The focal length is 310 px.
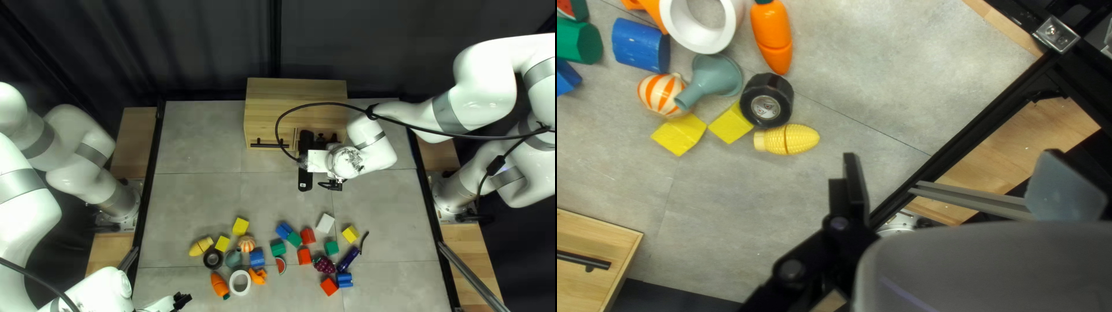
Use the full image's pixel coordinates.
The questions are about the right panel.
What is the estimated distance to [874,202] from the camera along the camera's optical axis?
0.491 meters

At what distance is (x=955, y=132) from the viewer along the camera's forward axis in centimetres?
38.9

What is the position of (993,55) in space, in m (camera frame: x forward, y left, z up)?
(0.318, -0.165, 0.106)

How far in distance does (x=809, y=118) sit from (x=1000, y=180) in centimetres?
28.2

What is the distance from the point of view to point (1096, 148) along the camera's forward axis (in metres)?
0.388

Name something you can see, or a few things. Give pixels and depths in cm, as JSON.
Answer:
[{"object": "toy corn", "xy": [788, 139], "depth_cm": 36.2}]

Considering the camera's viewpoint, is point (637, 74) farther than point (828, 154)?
No

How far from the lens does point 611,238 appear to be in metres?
0.531

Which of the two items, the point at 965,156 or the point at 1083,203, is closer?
the point at 1083,203

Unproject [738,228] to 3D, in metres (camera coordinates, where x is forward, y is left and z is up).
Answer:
(0.546, 0.165, -0.122)

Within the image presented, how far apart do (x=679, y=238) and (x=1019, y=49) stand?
1.950 feet

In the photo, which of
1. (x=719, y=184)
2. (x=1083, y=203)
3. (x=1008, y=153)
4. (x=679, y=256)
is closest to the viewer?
(x=1083, y=203)

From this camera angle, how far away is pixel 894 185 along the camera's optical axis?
46.1 centimetres

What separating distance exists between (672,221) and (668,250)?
10.6cm

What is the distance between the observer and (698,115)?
1.237 ft

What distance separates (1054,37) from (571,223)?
2.341ft

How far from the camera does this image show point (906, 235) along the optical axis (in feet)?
0.265

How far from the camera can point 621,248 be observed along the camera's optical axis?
0.530m
